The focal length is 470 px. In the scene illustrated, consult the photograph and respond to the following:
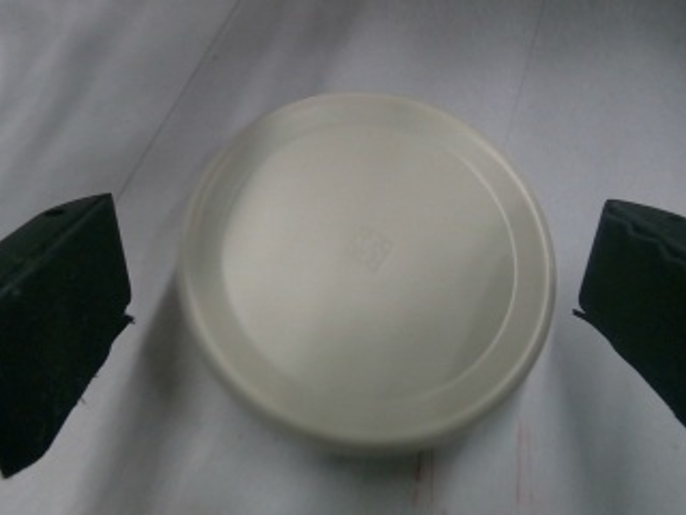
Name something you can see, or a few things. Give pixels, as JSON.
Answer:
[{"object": "round cream plastic lid", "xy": [369, 267]}]

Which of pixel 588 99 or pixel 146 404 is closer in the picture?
pixel 146 404

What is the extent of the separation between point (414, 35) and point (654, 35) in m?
0.084

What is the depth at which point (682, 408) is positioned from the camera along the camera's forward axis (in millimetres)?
73

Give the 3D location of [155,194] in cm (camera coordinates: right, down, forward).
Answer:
(-5.0, -1.7, 12.3)

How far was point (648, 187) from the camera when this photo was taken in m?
0.139

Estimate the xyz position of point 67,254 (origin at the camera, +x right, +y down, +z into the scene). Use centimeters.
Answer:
(-4.1, 0.0, 6.8)

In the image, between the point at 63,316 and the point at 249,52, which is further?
the point at 249,52

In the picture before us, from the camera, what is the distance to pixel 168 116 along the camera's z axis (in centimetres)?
13.1

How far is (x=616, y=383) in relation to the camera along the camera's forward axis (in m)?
0.118

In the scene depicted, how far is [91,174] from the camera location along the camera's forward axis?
4.84 inches

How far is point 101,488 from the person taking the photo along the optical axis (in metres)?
0.098

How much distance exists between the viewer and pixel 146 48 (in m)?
0.139

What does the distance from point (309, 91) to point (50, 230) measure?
90 millimetres

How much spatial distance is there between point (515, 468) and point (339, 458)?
4.1 cm

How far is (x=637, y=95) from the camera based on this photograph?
0.152 metres

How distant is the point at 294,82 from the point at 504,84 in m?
0.066

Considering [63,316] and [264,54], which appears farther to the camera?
[264,54]
